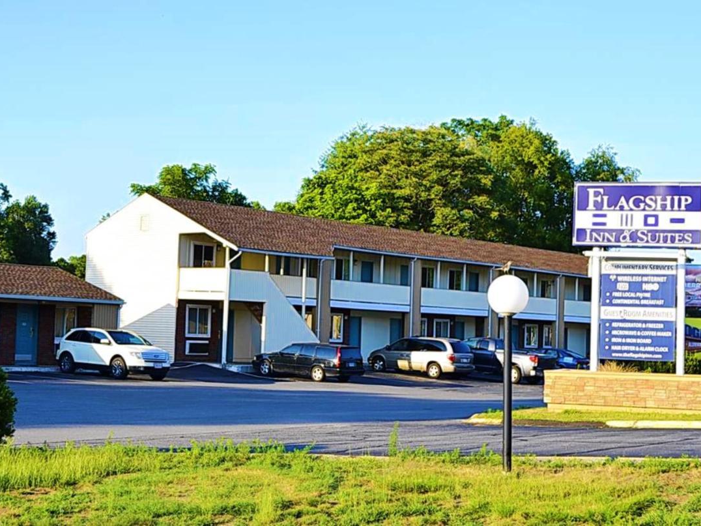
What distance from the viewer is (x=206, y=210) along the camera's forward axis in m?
45.5

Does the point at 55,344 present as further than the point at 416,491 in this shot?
Yes

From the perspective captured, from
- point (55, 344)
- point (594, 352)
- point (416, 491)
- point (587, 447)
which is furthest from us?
point (55, 344)

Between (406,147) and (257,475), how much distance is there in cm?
6173

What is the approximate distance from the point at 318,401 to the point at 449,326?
29.0m

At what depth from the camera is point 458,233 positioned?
71.0 metres

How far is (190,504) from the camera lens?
32.5ft

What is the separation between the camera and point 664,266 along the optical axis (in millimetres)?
24180

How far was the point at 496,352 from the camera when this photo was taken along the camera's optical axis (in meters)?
45.2

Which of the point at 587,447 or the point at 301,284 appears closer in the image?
the point at 587,447

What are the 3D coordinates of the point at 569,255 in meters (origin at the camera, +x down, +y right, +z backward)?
(-0.44, 13.57, -67.73)

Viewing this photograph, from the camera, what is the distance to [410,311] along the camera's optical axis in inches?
2021

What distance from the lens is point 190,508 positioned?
9.72 metres

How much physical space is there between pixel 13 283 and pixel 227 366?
843 centimetres

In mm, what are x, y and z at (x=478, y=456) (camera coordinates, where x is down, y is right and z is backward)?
(2349, 1554, -13239)

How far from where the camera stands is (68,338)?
36802 millimetres

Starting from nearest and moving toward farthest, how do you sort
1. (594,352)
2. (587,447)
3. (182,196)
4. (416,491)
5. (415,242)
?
1. (416,491)
2. (587,447)
3. (594,352)
4. (415,242)
5. (182,196)

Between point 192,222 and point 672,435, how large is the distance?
27.6 m

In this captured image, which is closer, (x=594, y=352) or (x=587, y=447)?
(x=587, y=447)

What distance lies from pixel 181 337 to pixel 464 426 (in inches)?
975

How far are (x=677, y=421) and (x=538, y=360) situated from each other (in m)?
20.7

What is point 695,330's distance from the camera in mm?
57894

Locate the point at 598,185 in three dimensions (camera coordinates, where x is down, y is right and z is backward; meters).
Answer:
(-1.74, 5.56, -24.48)
